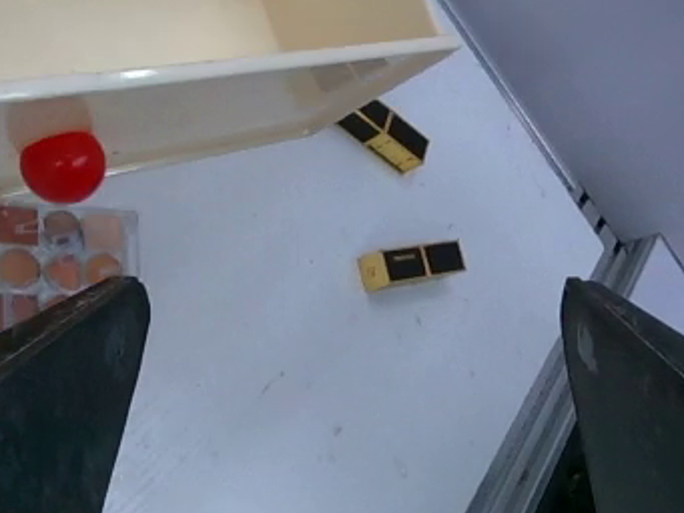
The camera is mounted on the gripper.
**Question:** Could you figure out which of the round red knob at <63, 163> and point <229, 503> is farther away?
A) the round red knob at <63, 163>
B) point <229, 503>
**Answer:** B

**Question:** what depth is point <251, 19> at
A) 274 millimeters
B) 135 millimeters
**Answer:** A

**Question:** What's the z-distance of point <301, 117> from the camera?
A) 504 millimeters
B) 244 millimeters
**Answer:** B

